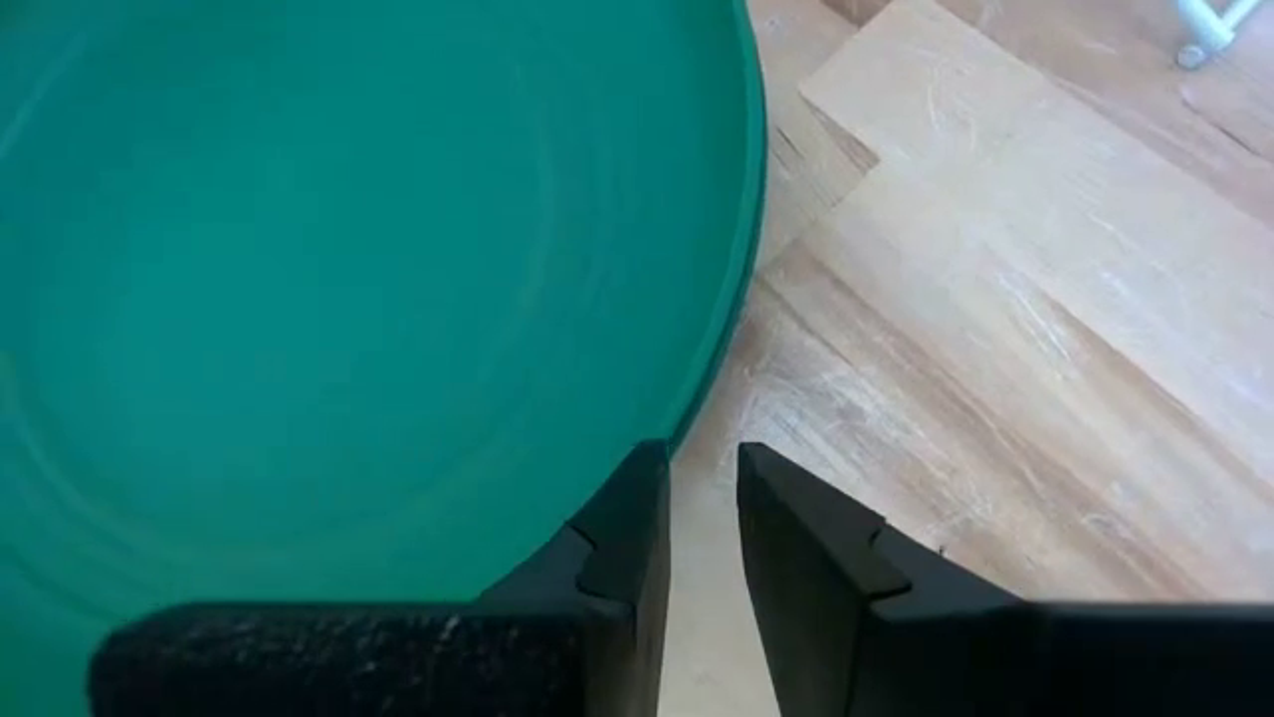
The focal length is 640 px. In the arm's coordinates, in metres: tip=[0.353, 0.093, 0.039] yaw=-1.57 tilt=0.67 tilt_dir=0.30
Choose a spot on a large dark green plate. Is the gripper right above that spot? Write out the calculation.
Large dark green plate: pixel (379, 212)
Where the gripper would land: (730, 488)
Gap right in the image ≈ -0.090 m
Gap up in the image ≈ 0.074 m
Image right, in the arm's axes = (cos(yaw), sin(yaw)) = (cos(-1.57), sin(-1.57)) = (0.001, -1.000)
Image up, in the arm's axes = (-sin(yaw), cos(yaw)) = (1.000, 0.001)
Move = gap right × image right + gap up × image up = -0.090 × (0.001, -1.000) + 0.074 × (1.000, 0.001) = (0.074, 0.090) m
Goal = tip + move = (0.353, 0.093) + (0.074, 0.090) = (0.427, 0.183) m
Distance to move = √(0.074² + 0.090²) = 0.117 m
Lined up (within 0.02 m)? 0.117 ≥ 0.02, so no
